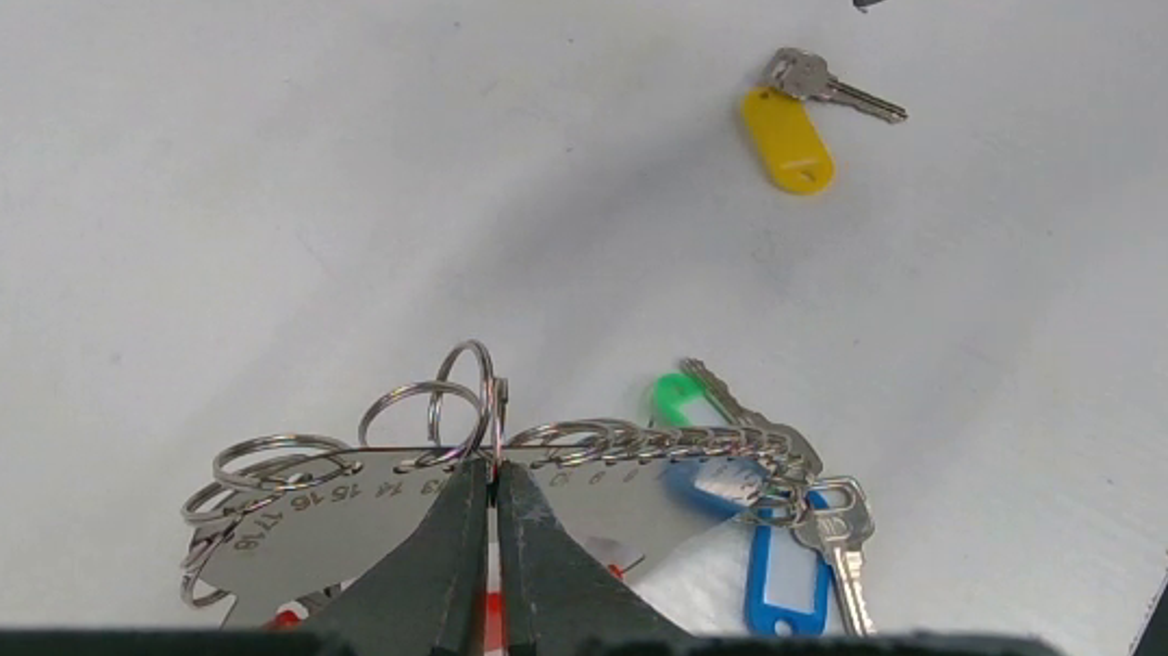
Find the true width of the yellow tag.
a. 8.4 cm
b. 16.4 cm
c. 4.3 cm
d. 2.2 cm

d

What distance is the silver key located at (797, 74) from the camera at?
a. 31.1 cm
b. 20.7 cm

a

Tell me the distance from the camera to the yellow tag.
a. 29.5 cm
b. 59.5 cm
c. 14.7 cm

a

